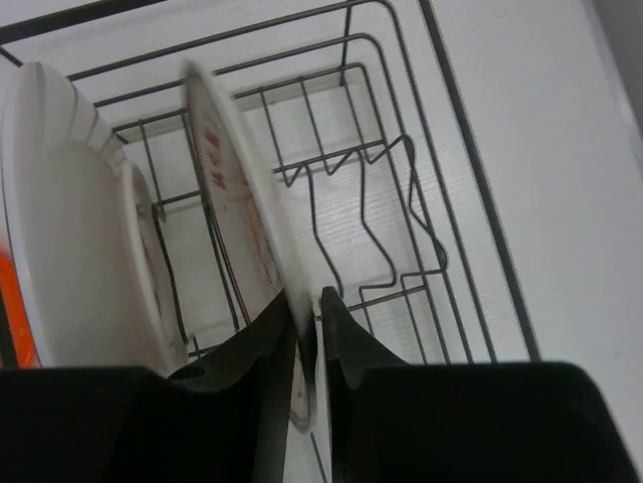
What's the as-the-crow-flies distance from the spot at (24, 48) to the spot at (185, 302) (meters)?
Approximately 0.24 meters.
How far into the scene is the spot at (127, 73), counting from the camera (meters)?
Approximately 0.31 meters.
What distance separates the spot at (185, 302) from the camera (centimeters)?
Approximately 30 centimeters.
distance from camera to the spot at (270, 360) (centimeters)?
Approximately 9 centimeters.
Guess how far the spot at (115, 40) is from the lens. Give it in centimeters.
Approximately 31 centimeters.
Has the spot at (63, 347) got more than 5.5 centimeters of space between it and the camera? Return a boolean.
True
